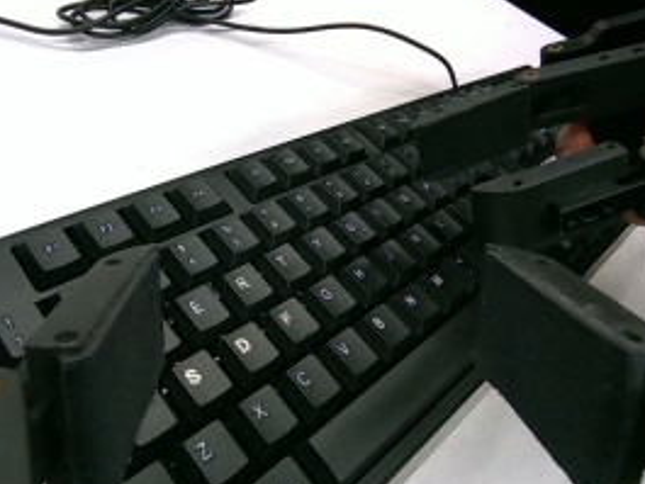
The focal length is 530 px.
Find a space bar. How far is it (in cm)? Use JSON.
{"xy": [351, 443], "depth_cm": 15.2}
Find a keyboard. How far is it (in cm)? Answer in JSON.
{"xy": [310, 237], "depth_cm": 19.9}
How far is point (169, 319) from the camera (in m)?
0.16
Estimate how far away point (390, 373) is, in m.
0.17
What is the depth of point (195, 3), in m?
0.33
